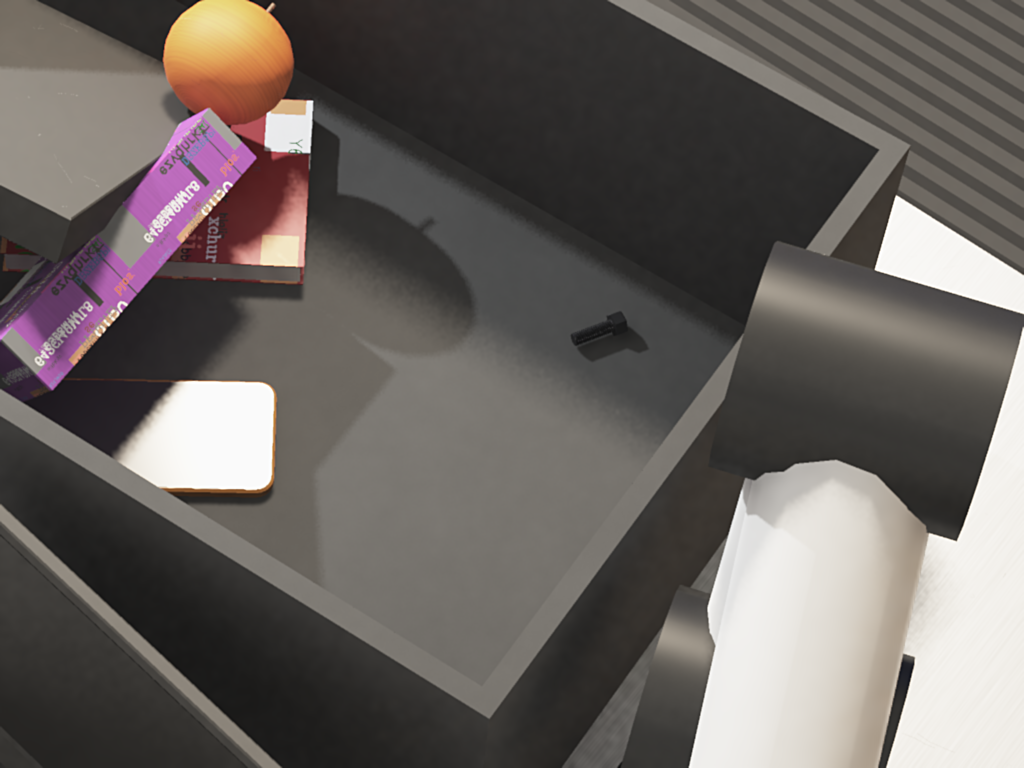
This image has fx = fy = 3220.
- how far apart the box at <114, 258> and the bolt at <601, 329>
Measure in m.
- 0.29 meters.
- What's the depth of the box at <114, 258> in this frame, in m?
- 1.74 meters.
- The bolt at <601, 329> — depth, in m?
- 1.85 meters.
